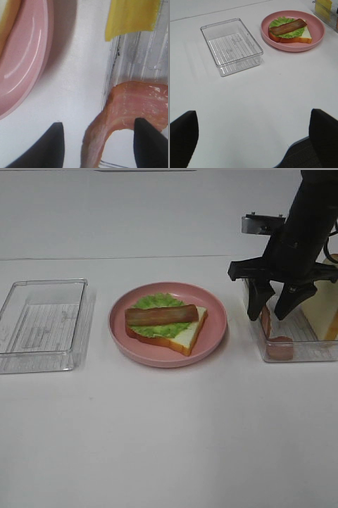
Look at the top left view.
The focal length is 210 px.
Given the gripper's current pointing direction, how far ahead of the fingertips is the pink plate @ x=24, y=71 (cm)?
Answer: 8.1 cm.
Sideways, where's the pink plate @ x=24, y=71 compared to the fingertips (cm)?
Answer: 6.2 cm left.
